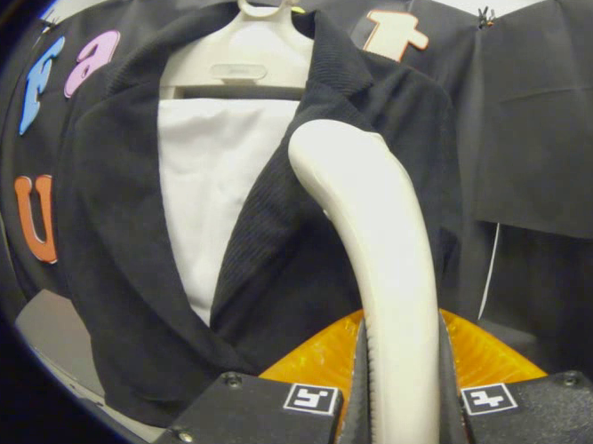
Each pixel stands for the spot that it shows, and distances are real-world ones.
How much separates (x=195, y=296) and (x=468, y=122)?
0.858 meters

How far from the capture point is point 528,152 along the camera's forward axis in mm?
468

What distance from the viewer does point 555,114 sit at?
373 millimetres

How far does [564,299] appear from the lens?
1.400 feet

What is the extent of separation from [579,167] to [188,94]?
2.071 feet

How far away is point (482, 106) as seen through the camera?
2.100 ft

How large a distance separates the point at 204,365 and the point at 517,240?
0.793m

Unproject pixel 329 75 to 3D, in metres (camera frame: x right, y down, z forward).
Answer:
(0.015, -0.120, 0.183)

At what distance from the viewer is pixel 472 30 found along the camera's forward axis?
614 millimetres

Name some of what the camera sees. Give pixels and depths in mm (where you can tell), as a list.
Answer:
- garment steamer (372, 247): 116 mm
- hanger (248, 57)
- dark jacket (124, 247)

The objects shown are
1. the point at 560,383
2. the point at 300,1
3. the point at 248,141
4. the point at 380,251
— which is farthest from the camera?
the point at 300,1

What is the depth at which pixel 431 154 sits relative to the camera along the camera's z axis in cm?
20.1

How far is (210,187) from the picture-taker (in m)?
0.195

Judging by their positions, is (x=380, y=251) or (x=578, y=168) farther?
(x=578, y=168)

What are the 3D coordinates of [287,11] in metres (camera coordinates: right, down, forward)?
(-0.036, -0.226, 0.206)

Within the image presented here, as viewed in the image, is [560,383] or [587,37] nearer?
[560,383]

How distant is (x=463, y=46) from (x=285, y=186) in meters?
0.928

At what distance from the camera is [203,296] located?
19.1 centimetres
